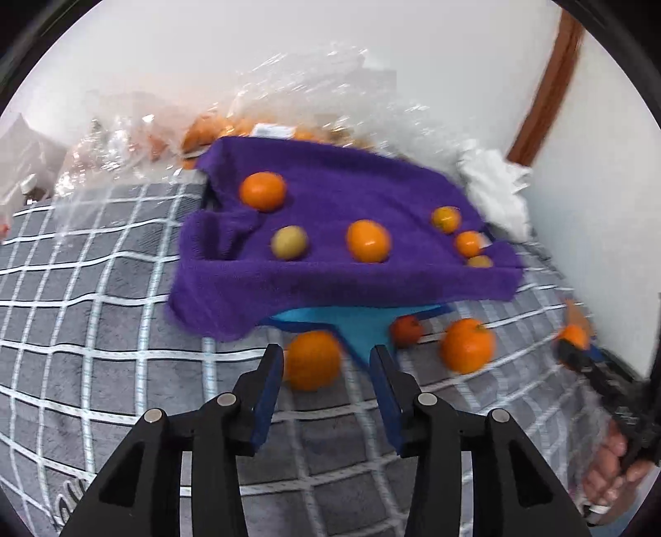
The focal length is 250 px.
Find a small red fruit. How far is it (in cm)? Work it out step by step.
Location: (407, 330)
Opposite edges: (400, 317), (412, 345)
Apparent size = √((412 - 400)² + (345 - 317)²) = 30 px
True size ≈ 2.1 cm
Depth = focal length × true size / apparent size = 250 × 2.1 / 30 = 17.5 cm
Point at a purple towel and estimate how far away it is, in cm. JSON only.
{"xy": [330, 281], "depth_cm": 15.6}
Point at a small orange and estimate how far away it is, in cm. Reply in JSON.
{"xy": [312, 359], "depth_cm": 12.4}
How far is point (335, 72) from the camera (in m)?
0.30
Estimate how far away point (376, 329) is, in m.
0.18
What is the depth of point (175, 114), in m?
0.23
